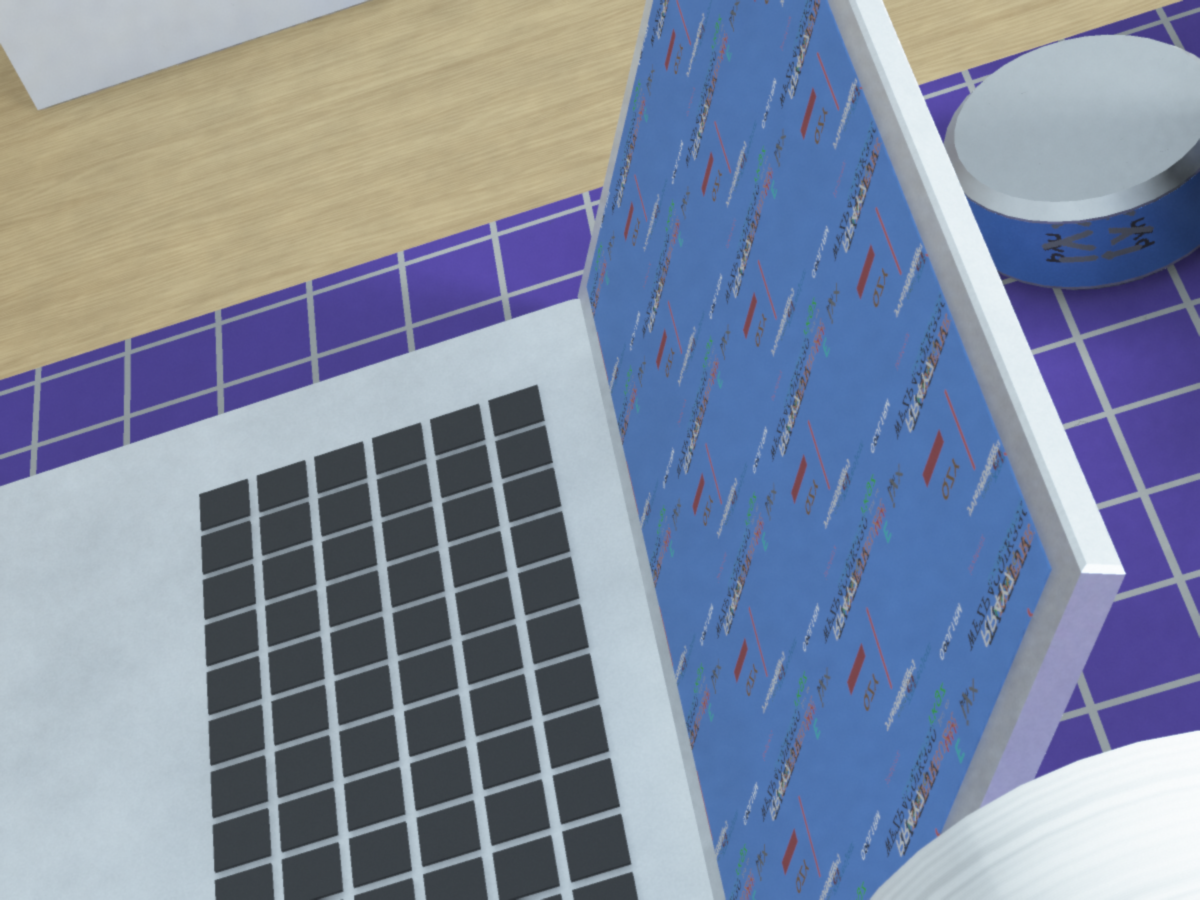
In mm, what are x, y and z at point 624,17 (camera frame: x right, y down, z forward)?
(23, -404, 2351)

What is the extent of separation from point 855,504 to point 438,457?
0.255m

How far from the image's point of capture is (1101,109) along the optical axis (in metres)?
0.752

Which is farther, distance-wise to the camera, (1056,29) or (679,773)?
(1056,29)

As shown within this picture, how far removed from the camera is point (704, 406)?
2.126 ft

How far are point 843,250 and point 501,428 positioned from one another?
9.28 inches

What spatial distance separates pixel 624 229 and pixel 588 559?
100 millimetres

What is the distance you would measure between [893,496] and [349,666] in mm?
247

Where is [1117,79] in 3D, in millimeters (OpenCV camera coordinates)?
(156, -112, 759)

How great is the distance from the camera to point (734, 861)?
0.604 metres

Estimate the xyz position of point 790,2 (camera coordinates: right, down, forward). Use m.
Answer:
(0.045, -0.105, 0.592)

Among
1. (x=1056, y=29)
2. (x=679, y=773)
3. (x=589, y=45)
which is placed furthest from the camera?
(x=589, y=45)

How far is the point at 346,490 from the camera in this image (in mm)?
764

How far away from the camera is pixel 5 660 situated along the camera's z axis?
0.757m

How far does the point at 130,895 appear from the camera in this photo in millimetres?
677

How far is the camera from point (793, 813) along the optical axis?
1.843 feet

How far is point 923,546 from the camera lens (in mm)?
491

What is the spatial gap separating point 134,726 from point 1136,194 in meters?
0.325

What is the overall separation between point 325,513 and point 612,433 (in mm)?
91

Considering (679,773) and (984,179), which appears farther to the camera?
(984,179)

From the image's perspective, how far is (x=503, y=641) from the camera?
27.62 inches

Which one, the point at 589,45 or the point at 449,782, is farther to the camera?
the point at 589,45

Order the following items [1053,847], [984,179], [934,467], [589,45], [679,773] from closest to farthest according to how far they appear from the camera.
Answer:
[1053,847] < [934,467] < [679,773] < [984,179] < [589,45]
